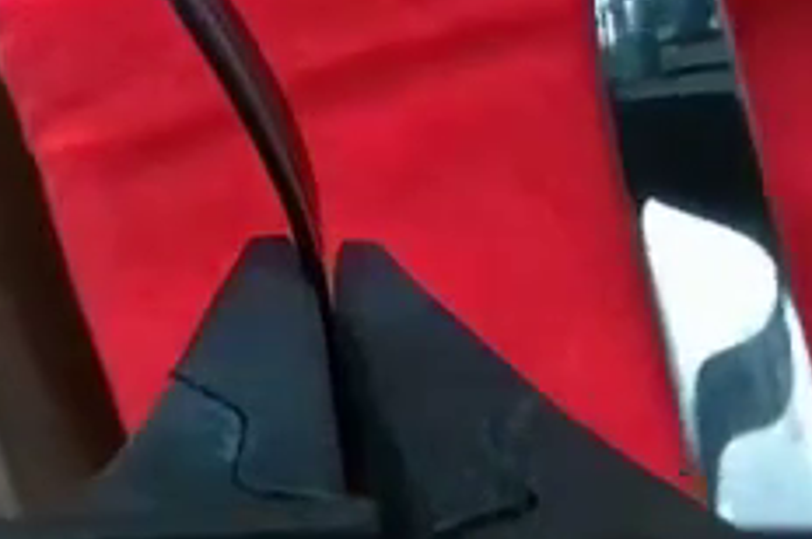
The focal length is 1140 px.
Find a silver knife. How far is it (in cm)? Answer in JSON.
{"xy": [747, 390], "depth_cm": 12.0}
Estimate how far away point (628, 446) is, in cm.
12.9
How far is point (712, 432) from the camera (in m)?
0.12
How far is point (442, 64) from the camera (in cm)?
13.1
